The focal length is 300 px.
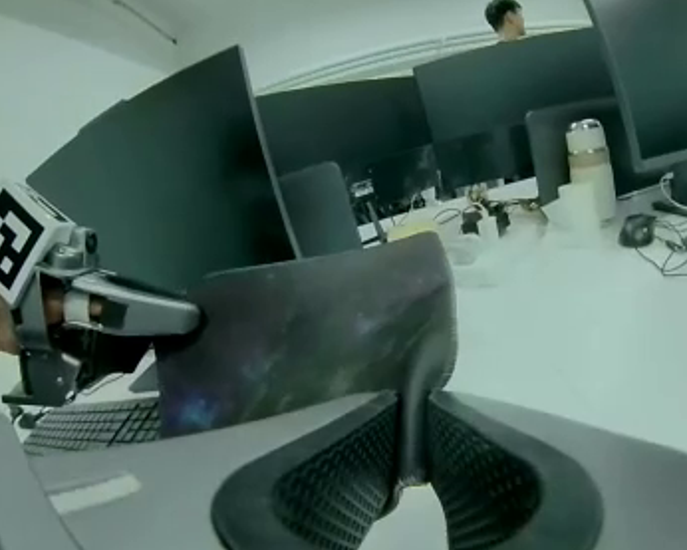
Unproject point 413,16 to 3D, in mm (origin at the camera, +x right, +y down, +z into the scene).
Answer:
(624, -2768, 2485)

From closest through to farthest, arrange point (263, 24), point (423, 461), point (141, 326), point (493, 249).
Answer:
1. point (423, 461)
2. point (141, 326)
3. point (493, 249)
4. point (263, 24)

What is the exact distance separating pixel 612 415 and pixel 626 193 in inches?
25.97

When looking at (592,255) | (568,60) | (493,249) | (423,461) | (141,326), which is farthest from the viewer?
(568,60)

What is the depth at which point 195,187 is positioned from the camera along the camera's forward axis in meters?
0.405

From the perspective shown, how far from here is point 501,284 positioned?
0.411 metres

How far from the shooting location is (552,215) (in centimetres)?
45.7

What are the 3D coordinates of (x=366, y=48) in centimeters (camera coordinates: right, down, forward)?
(14.2, -239.8, 269.2)

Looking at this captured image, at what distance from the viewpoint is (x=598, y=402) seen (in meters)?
0.179

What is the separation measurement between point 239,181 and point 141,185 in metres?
0.165

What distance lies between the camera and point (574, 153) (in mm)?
426

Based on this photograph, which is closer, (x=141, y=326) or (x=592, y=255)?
(x=141, y=326)

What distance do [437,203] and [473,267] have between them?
0.718 metres

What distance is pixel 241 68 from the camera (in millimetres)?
352

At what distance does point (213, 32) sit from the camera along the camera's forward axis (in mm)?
2851

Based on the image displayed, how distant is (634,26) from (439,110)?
0.527 m

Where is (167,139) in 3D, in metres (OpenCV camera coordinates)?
(-0.258, -0.184, 0.391)

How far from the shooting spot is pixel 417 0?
2.408m

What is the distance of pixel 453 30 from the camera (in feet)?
8.103

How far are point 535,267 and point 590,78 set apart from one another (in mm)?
614

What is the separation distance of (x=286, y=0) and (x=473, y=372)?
12.966 ft

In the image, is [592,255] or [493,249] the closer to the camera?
[592,255]

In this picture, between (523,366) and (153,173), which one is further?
(153,173)
